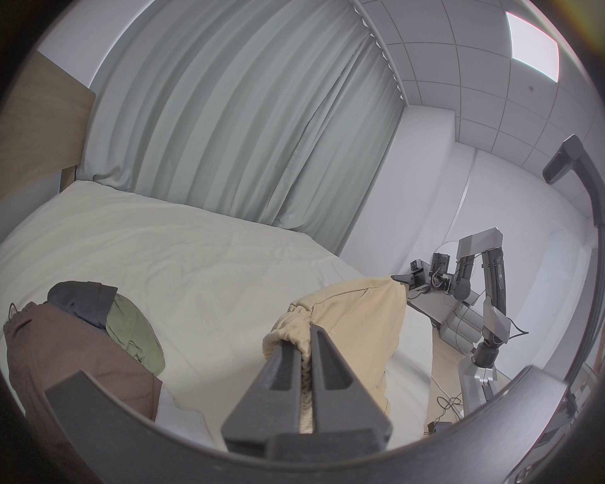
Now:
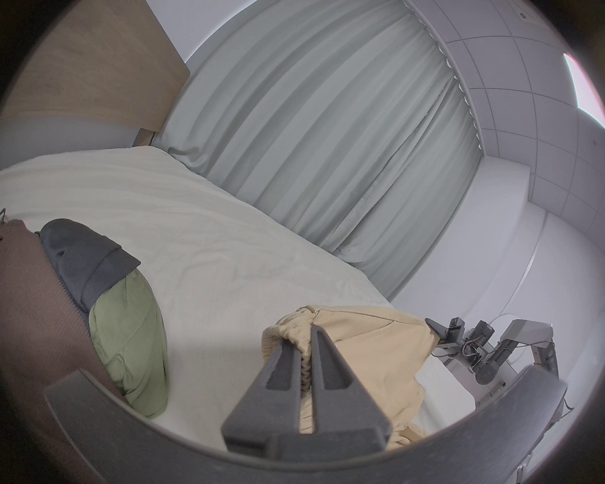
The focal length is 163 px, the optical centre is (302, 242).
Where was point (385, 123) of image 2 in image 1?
[297, 92]
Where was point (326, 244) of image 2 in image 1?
[264, 218]
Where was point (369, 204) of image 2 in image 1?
[294, 172]
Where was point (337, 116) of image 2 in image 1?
[247, 96]
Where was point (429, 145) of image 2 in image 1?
[346, 104]
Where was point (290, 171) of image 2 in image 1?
[211, 161]
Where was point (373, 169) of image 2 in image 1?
[292, 139]
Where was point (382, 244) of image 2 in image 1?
[316, 205]
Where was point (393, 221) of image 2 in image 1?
[322, 182]
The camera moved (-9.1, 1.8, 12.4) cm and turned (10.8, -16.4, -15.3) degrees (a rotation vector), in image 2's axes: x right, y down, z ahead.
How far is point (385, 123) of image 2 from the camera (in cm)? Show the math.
Match in image 1: (297, 92)
Lens distortion: too large to triangulate
Estimated depth ≈ 99.6 cm
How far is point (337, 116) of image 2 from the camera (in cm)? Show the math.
Match in image 1: (247, 96)
Lens distortion: too large to triangulate
Estimated depth ≈ 89.8 cm
